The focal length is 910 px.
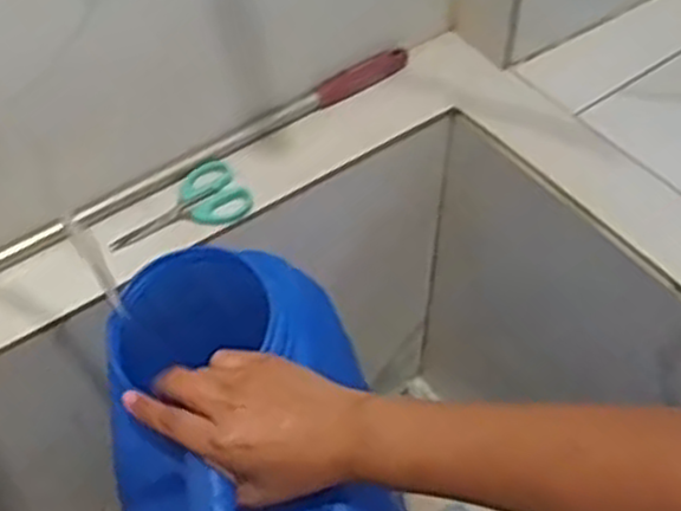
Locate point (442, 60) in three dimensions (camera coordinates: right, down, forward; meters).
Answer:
(0.096, -0.185, 0.878)

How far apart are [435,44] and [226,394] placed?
47.6cm

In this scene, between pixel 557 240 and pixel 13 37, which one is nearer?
pixel 13 37

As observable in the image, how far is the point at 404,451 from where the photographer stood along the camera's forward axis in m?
0.515

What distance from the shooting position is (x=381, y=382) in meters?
1.142

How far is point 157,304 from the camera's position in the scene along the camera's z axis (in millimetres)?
603

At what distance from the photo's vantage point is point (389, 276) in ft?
3.582

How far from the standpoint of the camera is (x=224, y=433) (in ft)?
1.713

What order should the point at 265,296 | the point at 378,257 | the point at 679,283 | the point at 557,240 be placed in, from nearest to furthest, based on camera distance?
the point at 265,296
the point at 679,283
the point at 557,240
the point at 378,257

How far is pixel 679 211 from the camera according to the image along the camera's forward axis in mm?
765

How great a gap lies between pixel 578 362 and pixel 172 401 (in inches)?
19.44

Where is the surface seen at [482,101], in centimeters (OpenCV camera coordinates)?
(13.0, -14.1, 85.0)

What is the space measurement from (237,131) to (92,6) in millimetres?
191

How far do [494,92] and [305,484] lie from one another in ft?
1.508

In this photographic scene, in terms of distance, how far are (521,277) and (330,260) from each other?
0.839 ft

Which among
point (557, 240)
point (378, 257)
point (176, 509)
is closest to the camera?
point (176, 509)

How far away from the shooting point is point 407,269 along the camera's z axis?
1079 millimetres

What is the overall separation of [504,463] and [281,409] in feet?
0.422

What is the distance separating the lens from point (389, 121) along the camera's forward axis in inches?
33.95

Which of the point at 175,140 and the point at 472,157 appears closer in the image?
the point at 175,140

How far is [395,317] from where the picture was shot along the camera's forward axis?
3.650 ft

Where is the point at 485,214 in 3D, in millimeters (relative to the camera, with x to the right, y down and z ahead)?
(140, -40, 904)
